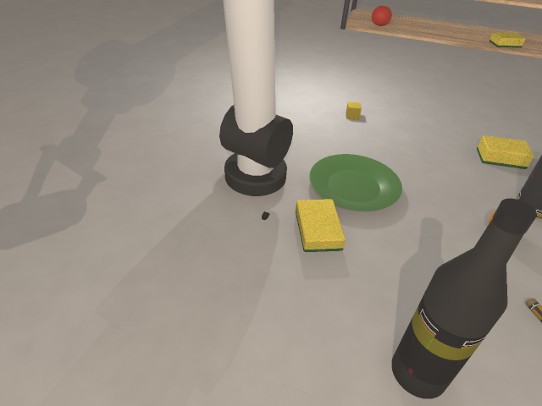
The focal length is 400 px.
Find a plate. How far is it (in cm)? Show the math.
Position in the image: (356, 182)
Endpoints: (310, 171), (401, 193)
Size in pixels = sqrt((401 - 310)**2 + (193 - 171)**2) = 94 px
Physical size ~ 19.4 cm
Depth = focal length * physical size / size in pixels = 400 * 19.4 / 94 = 82.6 cm
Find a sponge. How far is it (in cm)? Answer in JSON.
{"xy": [505, 152], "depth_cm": 92.1}
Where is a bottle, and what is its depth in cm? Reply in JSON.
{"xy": [460, 306], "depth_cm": 40.5}
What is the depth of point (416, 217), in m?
0.792
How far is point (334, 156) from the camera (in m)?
0.910
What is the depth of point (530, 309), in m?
0.634
